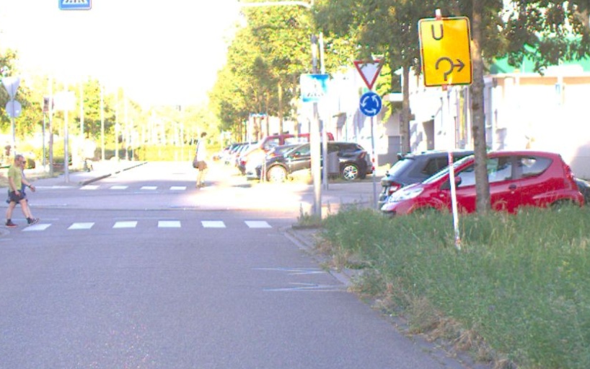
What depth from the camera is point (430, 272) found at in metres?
23.0

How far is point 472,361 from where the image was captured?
18.3 metres

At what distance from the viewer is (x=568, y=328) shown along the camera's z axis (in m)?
14.8

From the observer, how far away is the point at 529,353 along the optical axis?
15.7 meters

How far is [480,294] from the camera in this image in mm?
19060

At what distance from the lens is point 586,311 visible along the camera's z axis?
1457 cm

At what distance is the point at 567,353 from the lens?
14.9 m

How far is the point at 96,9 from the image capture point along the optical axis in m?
59.5
